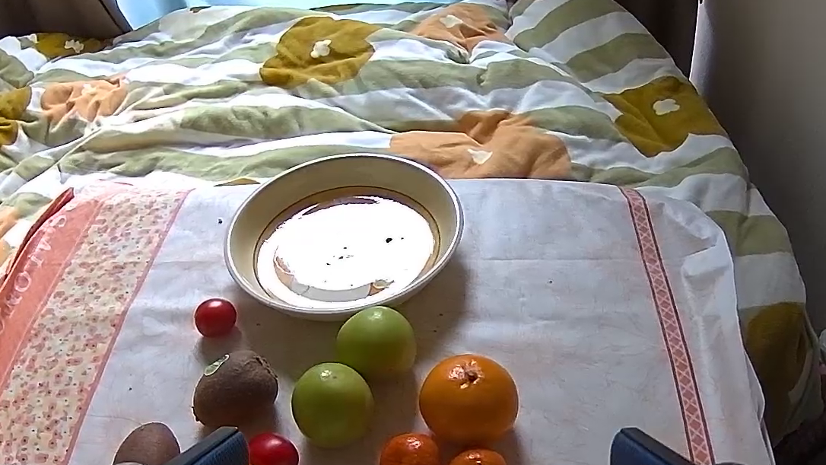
camera-to-orange at <469, 396> distance ... 0.34 metres.
the orange at <469, 396>_width ... 0.06 metres.
the small red fruit at <216, 316> camera range ... 0.42 metres.
